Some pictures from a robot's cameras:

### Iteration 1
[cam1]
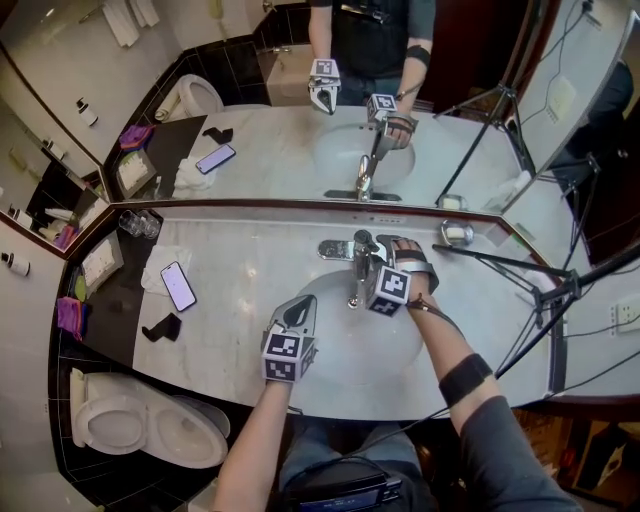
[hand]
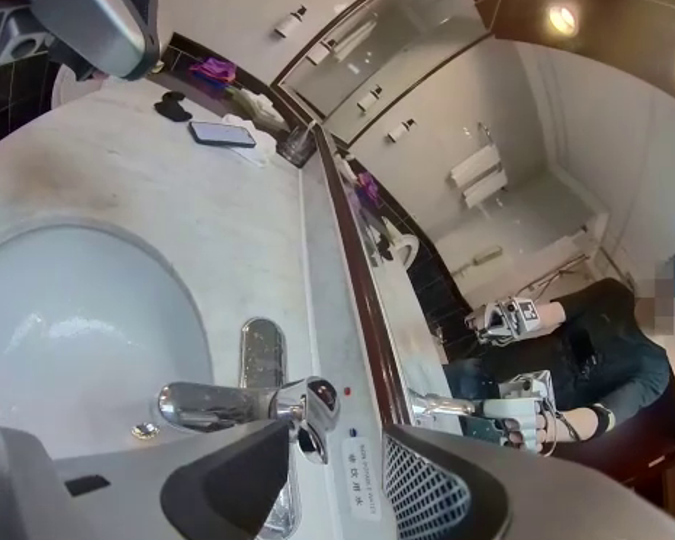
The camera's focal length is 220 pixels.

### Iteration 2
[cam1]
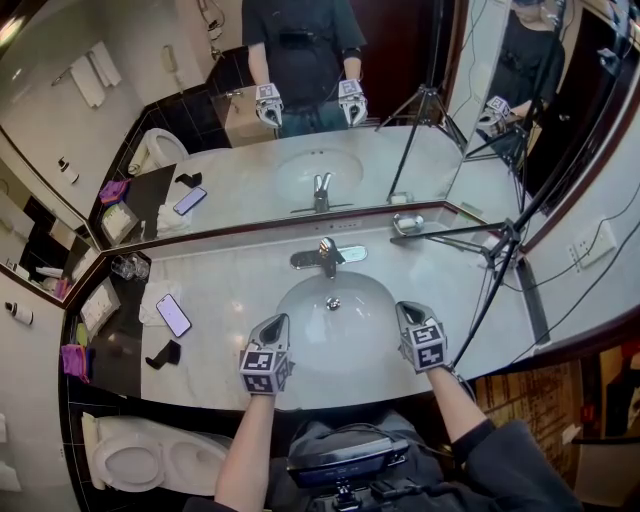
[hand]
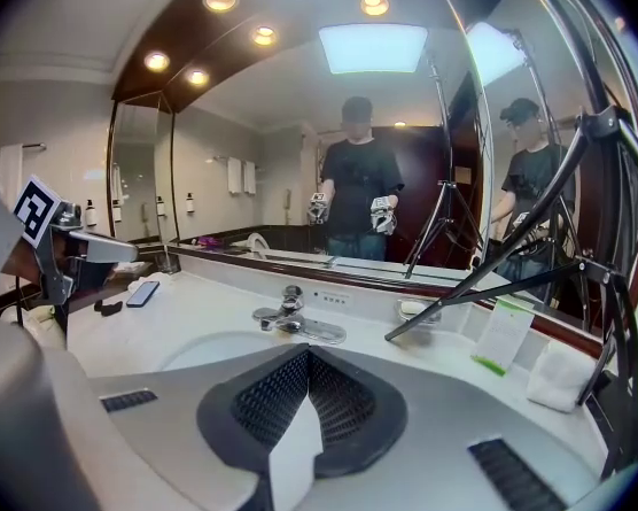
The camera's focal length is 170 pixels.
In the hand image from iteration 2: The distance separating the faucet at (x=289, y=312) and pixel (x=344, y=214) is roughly 0.836 m.
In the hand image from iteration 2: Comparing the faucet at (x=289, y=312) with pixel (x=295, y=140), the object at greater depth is pixel (x=295, y=140).
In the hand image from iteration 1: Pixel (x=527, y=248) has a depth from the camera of 1.328 m.
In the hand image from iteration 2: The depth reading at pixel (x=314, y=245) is 2.437 m.
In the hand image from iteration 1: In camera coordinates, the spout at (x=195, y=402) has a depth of 0.109 m.
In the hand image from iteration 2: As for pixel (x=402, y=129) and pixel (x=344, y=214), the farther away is pixel (x=402, y=129).
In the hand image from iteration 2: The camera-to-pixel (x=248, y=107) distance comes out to 1.417 m.
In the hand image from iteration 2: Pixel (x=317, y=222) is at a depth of 0.897 m.
